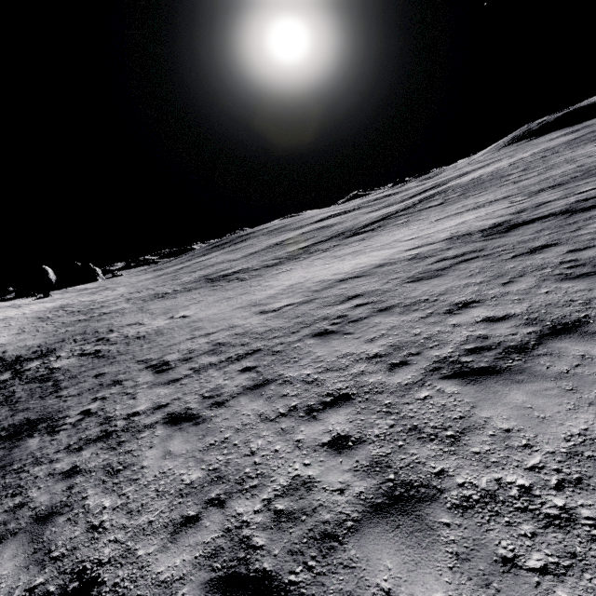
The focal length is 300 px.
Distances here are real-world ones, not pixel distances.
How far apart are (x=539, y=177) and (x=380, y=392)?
70.6 feet

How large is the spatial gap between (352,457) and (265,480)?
125 cm

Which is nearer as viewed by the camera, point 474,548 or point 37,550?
point 474,548

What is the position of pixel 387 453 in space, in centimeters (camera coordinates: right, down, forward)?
(116, 202, 385)

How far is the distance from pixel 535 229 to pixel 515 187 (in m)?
10.6

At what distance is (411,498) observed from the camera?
10.5 feet

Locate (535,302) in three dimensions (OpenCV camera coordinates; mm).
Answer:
(4878, 86, 6109)

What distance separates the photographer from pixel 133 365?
39.1 feet

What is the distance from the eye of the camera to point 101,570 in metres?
3.71

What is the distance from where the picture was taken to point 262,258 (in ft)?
113

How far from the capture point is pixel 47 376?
1464cm

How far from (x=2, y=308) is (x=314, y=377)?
70938mm

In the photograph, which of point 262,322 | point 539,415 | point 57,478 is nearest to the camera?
point 539,415

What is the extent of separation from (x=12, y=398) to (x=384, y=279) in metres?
16.9

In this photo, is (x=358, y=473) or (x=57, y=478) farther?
(x=57, y=478)

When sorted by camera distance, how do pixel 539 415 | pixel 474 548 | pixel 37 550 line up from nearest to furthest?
1. pixel 474 548
2. pixel 539 415
3. pixel 37 550

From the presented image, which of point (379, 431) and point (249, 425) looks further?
point (249, 425)

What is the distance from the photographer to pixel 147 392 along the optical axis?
8.73 m

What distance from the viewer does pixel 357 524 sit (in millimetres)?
3146

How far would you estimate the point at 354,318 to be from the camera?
342 inches

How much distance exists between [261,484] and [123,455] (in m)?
3.63

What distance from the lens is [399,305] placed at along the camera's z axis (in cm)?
848

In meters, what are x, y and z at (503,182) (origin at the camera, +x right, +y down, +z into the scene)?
(15.07, -8.44, 21.88)
